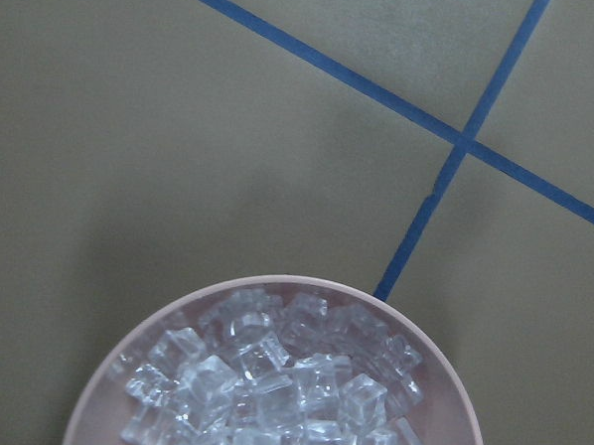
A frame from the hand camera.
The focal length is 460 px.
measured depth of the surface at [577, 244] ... 32.5 centimeters
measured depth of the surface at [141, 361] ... 25.1 centimeters
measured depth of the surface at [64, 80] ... 30.9 centimeters
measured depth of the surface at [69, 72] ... 31.0 centimeters
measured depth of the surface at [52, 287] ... 30.8 centimeters
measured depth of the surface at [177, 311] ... 22.5 centimeters
